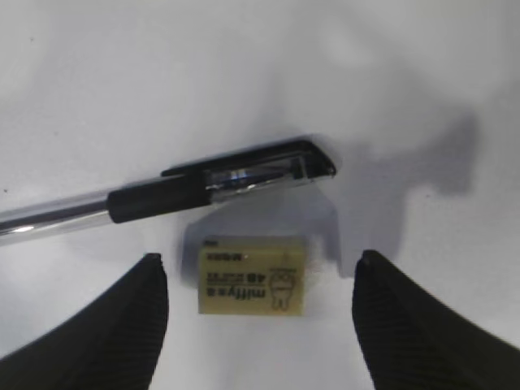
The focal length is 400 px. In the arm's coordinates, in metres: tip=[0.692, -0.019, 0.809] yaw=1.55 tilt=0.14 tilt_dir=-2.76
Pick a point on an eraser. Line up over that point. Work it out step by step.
Eraser: pixel (253, 275)
Spot straight below the gripper: (257, 263)
Error right in the image ≈ -0.001 m
Error up in the image ≈ -0.003 m
Image right, in the arm's axes = (cos(yaw), sin(yaw)) = (cos(1.55), sin(1.55)) = (0.021, 1.000)
Image up, in the arm's axes = (-sin(yaw), cos(yaw)) = (-1.000, 0.021)
Move = error right × image right + error up × image up = -0.001 × (0.021, 1.000) + (-0.003) × (-1.000, 0.021) = (0.003, -0.001) m
Target = tip + move = (0.692, -0.019) + (0.003, -0.001) = (0.695, -0.020) m
Length of the move = √(0.003² + (-0.001)²) = 0.003 m
Lined up to begin with (within 0.02 m)? 0.003 < 0.02, so yes
